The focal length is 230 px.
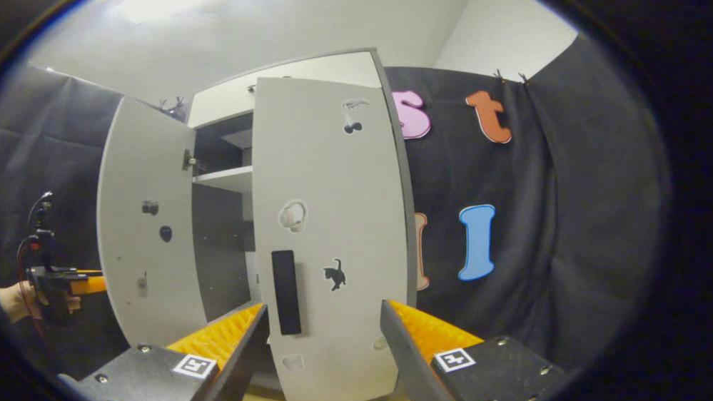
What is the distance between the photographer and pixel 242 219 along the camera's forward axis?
73.7cm

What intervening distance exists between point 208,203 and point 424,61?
2664 mm

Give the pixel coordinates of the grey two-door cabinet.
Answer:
(261, 234)

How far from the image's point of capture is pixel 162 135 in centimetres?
36.6

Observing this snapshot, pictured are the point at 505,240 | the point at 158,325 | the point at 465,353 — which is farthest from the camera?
the point at 505,240

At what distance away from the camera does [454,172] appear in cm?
81.1

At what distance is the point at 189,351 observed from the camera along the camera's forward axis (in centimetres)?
6.4

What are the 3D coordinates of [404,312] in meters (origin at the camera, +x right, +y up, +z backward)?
(0.034, -0.082, -0.133)

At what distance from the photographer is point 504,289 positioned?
0.762 metres

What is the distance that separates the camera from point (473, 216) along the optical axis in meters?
0.796

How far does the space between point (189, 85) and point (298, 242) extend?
2238 millimetres

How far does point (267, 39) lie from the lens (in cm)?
145.9

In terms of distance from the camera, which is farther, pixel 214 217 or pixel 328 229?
pixel 214 217

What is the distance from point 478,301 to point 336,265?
75.4cm

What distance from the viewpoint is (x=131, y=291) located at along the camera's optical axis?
23.1 centimetres

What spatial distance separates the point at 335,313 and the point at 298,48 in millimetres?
2335

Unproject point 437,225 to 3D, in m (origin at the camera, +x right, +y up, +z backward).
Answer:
(0.298, -0.101, -0.801)

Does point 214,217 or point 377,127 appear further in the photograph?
point 214,217
